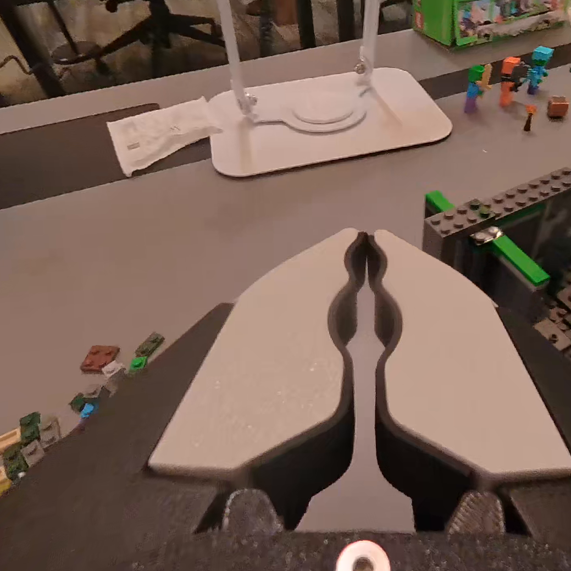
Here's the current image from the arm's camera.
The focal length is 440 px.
Prompt: Which one is closer up, point (57, 376) or the booklet stand at pixel (328, 127)? Tell me briefly.
Response: Closer: point (57, 376)

Prompt: Which one is closer up, point (297, 167) or point (15, 347)? Tell me briefly.
Response: Closer: point (15, 347)

Prompt: Which one is closer up, point (61, 419) or point (293, 301)? Tell me briefly.
Response: Closer: point (293, 301)

Prompt: How far into the scene is point (495, 364), counting from the camera? A rough figure will do. Tell me briefly.
Response: I'd say 8cm.

Prompt: Tell me how far into the scene point (448, 326) sits, measured from the camera. A rough figure will do. Tell me briefly.
Response: Roughly 9cm from the viewpoint.

Prompt: Estimate the real-world distance between point (15, 347) and the booklet stand at pixel (328, 127). A rough figure will do. Tell me briefly.
Response: About 30cm apart.

Prompt: Tell me how far it is between point (57, 376) and point (448, 326). A rough figure will do. Tell me briefly.
Response: approx 26cm

